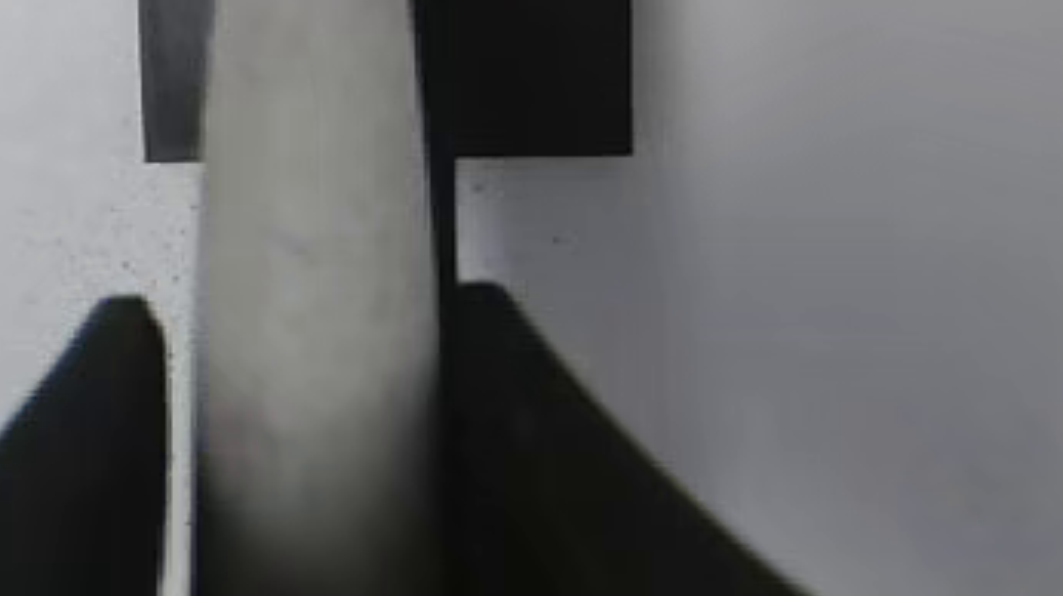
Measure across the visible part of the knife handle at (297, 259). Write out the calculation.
Actual size ≈ 1.6 cm
Opposite edges: (198, 259), (434, 259)
Size in pixels = 434 - 198 = 236 px
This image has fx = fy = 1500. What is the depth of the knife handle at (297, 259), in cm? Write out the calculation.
Depth = focal length · actual size / size in pixels = 1500 · 1.6 / 236 = 10.2 cm
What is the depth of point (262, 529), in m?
0.092
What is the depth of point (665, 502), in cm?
8.6
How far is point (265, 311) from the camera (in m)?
0.096
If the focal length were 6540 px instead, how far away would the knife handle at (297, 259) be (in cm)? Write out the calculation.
Depth = focal length · actual size / size in pixels = 6540 · 1.6 / 236 = 44.3 cm
